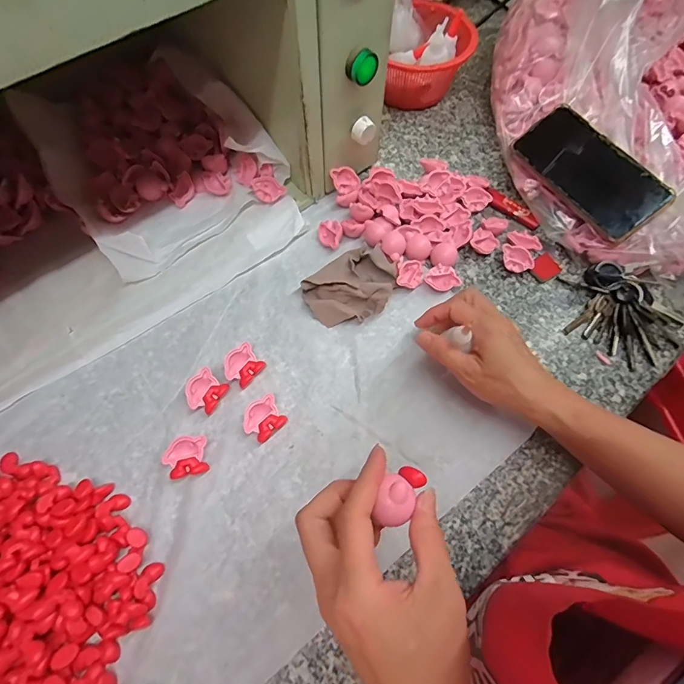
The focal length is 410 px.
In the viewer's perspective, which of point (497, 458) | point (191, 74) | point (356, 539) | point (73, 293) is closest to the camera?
point (356, 539)

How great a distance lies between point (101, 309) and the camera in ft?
1.33

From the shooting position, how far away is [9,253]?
423 millimetres

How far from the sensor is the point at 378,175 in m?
0.47

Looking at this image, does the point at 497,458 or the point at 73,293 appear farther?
the point at 73,293

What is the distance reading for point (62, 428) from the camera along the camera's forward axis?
0.37 meters

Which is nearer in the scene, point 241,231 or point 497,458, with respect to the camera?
point 497,458

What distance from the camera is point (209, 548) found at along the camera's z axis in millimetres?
331

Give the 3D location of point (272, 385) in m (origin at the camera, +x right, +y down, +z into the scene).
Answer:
(-0.067, 0.042, 0.391)

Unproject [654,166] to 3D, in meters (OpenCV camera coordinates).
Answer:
(0.330, -0.186, 0.429)

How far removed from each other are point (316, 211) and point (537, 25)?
33.6 centimetres

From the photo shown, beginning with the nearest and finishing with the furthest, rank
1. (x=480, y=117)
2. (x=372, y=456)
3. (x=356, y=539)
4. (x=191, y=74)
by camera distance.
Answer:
(x=356, y=539), (x=372, y=456), (x=191, y=74), (x=480, y=117)

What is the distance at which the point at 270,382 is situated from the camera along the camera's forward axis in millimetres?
392

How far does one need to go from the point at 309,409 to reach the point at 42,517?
226 millimetres

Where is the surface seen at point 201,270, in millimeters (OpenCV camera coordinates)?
(-149, -76, 429)

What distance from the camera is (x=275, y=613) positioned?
1.025ft

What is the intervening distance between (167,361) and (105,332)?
2.73 inches

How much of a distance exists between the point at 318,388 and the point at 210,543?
0.516 feet

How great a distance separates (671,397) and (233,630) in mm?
752

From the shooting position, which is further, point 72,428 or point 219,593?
point 72,428

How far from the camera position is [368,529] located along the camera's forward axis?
211 millimetres

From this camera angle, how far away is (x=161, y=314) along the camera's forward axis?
1.368 feet

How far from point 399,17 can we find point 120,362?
0.52 metres
